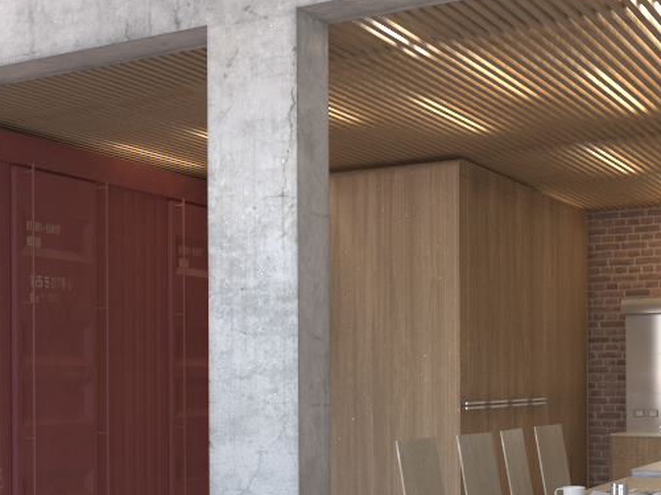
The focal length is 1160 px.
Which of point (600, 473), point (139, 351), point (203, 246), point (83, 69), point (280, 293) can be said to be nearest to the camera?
point (280, 293)

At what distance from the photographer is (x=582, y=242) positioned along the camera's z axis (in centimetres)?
1272

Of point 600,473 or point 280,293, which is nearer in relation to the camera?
point 280,293

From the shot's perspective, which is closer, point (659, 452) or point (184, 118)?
point (184, 118)

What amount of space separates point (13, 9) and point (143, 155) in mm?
2822

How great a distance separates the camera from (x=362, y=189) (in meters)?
9.96

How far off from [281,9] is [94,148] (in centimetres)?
369

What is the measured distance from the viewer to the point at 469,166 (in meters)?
9.82

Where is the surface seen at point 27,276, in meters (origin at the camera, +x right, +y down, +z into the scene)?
(-2.17, 0.21, 8.18)

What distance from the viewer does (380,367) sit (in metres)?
9.72

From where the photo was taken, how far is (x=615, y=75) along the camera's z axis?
730cm

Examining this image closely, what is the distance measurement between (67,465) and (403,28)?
418 centimetres

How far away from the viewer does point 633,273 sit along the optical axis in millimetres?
12804

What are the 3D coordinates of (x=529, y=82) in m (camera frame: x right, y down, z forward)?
(1.23, -1.01, 7.45)

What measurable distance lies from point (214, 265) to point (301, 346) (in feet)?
2.11

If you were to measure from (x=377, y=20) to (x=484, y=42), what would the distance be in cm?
77

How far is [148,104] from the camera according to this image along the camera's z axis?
7.76m

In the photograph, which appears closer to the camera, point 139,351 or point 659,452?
point 139,351

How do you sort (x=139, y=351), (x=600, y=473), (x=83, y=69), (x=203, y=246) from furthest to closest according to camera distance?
1. (x=600, y=473)
2. (x=203, y=246)
3. (x=139, y=351)
4. (x=83, y=69)

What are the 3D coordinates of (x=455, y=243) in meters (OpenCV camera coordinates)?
(1.01, -0.02, 9.52)

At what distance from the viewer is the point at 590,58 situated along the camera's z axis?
6.87 m

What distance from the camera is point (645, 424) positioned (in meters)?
12.1

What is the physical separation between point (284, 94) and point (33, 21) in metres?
1.75
